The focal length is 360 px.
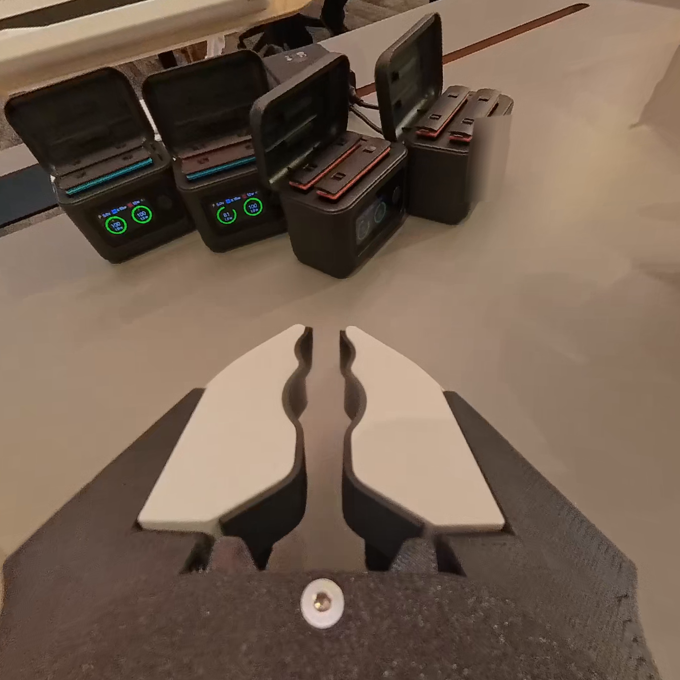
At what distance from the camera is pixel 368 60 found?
43.3cm

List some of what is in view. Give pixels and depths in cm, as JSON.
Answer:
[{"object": "teal-edged battery", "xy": [110, 176], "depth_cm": 22.6}, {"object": "grey table", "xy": [549, 345], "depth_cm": 18.8}]

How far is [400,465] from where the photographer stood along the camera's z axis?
7.3cm

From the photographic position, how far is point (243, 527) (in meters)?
0.06

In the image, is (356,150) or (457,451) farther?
(356,150)

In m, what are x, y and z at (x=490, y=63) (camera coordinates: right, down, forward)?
(0.156, -0.285, 0.392)

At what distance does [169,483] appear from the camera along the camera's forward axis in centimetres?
6.7

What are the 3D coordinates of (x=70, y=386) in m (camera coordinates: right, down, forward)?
(-0.153, 0.027, 0.198)

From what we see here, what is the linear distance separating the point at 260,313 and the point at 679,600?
0.22m

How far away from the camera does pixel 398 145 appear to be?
22.0 centimetres

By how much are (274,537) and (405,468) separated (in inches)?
1.20

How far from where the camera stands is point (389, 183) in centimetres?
21.5

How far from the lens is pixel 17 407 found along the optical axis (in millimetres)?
192

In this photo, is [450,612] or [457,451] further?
[457,451]

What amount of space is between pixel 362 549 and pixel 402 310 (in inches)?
4.96

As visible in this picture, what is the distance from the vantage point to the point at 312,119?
0.21m

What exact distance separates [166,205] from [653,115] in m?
0.38
